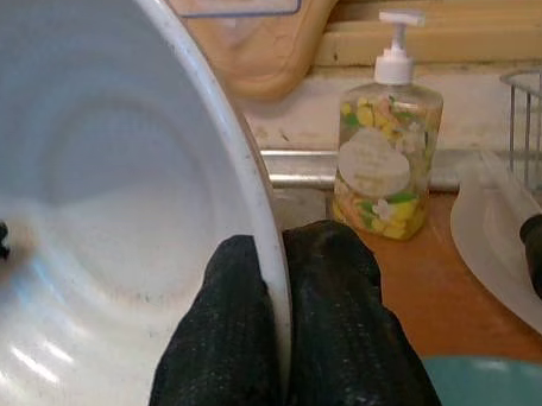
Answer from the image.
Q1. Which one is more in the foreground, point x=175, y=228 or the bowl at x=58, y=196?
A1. point x=175, y=228

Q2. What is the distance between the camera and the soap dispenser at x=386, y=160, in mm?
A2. ~405 mm

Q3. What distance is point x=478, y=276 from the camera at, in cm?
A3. ~35.7 cm

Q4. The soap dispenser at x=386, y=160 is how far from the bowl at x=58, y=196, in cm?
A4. ~29.7 cm

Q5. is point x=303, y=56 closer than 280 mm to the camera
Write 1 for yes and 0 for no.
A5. 0

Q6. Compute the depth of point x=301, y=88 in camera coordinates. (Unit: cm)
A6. ~52.3 cm

